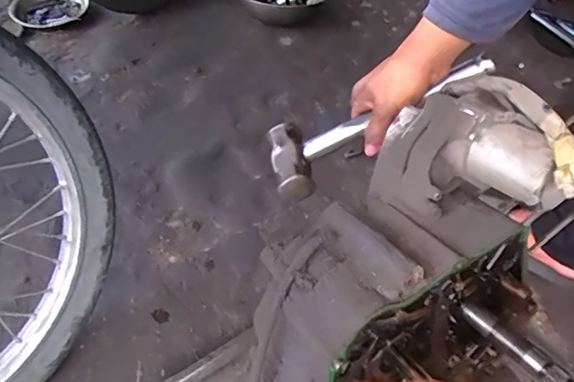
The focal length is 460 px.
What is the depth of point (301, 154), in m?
0.504
